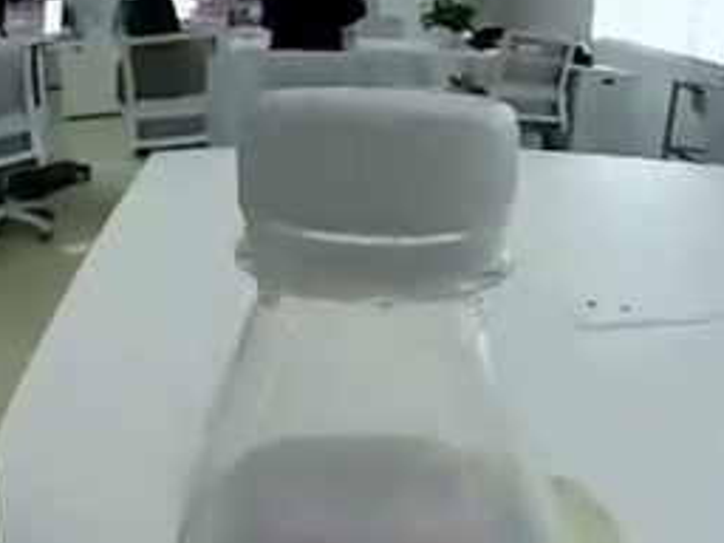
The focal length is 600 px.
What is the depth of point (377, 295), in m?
0.060
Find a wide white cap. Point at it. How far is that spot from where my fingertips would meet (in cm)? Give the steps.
Where the fingertips would meet: at (354, 540), depth ≈ 12.4 cm
Wide white cap: at (377, 190), depth ≈ 5.6 cm
Forward = object depth - fingertip depth = 5.6 - 12.4 = -6.8 cm
Right of the fingertips ≈ 0.4 cm
Down from the fingertips ≈ -6.2 cm
Distance = √(forward² + right² + down²) = √((-6.8)² + 0.4² + (-6.2)²) = 9.2 cm
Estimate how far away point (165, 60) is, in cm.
215.0
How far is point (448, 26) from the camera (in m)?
3.332
